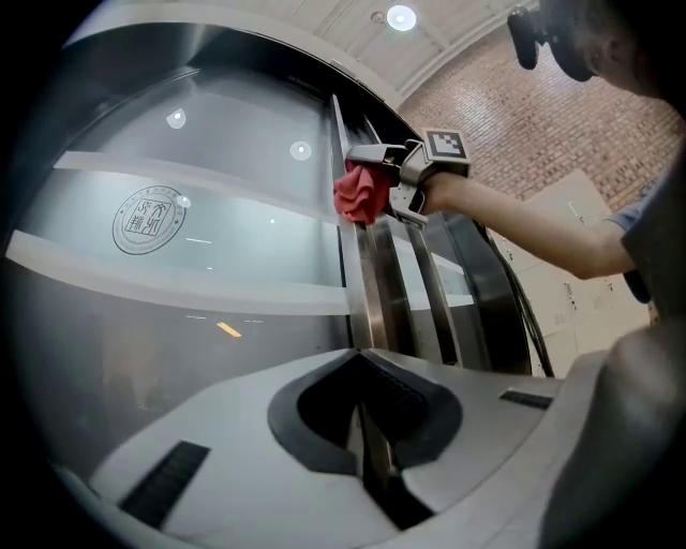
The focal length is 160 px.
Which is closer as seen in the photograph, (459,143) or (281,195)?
(459,143)

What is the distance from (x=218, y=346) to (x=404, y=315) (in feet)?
1.191

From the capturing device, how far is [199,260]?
0.586 feet

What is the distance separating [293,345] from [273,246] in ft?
0.534

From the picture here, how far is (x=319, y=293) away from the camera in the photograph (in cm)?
27.4

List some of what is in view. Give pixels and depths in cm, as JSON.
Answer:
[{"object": "handle", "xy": [369, 290], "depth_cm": 21.3}]

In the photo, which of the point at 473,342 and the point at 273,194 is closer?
the point at 273,194

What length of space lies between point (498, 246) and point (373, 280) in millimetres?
1231

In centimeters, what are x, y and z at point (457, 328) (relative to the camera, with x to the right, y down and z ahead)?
(43.4, 23.2, 56.2)

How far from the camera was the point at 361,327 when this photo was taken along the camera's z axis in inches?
8.02

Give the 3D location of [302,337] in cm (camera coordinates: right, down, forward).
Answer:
(-7.0, 10.0, 23.0)

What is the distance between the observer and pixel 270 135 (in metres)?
0.352

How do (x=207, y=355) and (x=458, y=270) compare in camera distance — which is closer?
(x=207, y=355)

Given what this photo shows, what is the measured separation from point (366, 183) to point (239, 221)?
0.699ft

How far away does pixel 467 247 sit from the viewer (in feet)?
3.047

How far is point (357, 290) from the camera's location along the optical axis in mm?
219

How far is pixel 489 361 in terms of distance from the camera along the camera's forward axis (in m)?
0.677

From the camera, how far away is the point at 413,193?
20.3 cm
